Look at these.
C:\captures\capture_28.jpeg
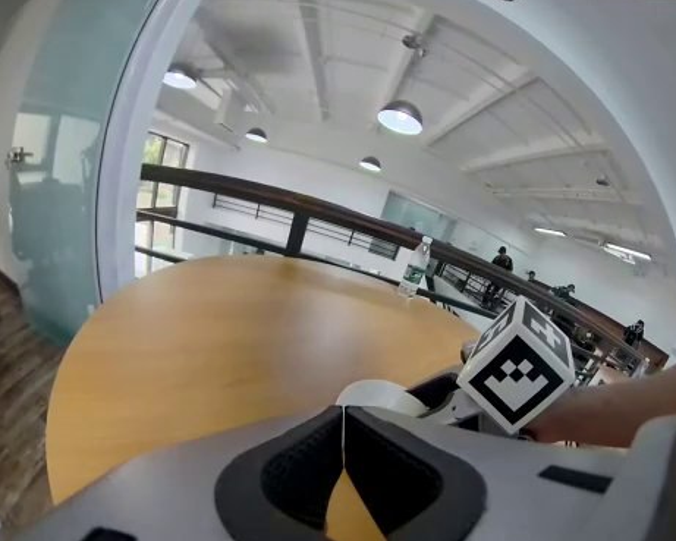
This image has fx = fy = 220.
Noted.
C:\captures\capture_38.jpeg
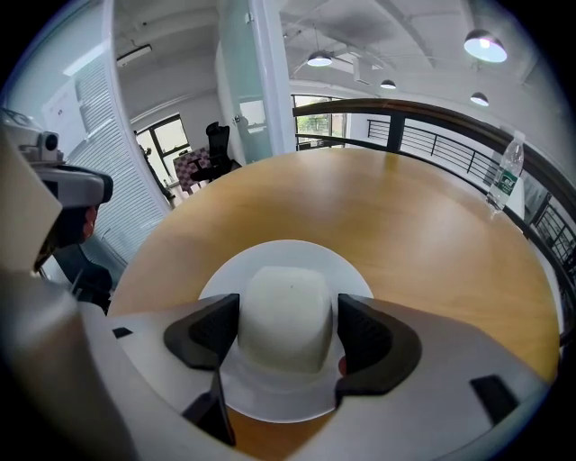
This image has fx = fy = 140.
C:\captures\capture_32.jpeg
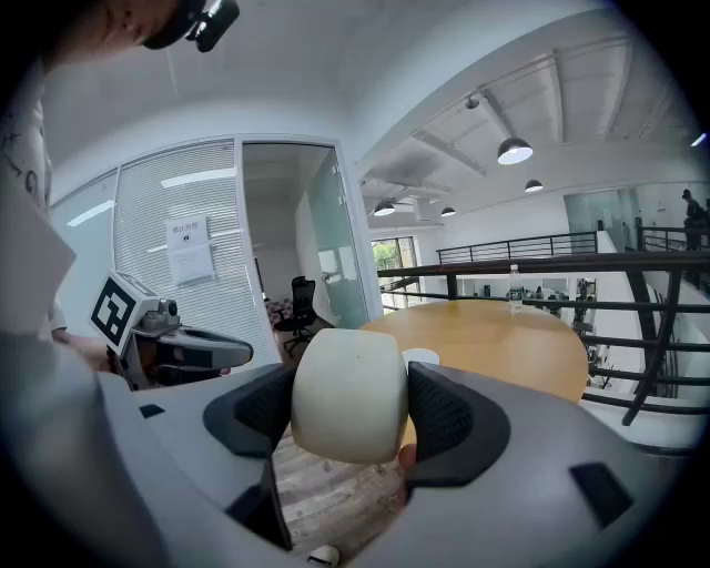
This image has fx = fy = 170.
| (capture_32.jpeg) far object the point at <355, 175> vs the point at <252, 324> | The point at <355, 175>. |
